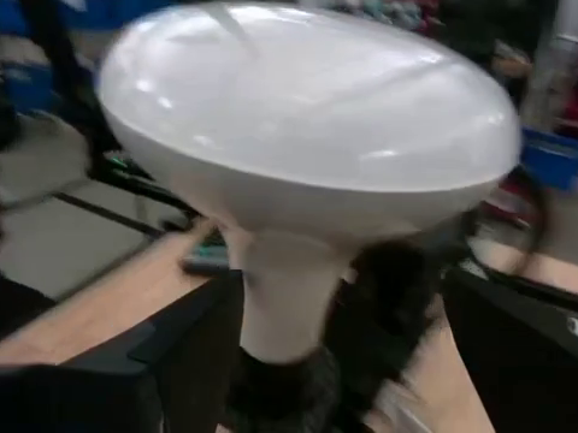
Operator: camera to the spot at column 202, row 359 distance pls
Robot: Somewhere near 7.7 cm.
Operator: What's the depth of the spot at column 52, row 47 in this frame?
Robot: Roughly 64.3 cm.
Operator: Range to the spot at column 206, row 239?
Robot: Roughly 57.9 cm from the viewpoint.
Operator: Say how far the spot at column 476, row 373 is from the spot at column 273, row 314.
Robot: Approximately 6.5 cm.
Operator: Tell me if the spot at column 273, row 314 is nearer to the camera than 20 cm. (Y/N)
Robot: Y
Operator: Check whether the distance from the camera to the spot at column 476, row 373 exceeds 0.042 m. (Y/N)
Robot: Y
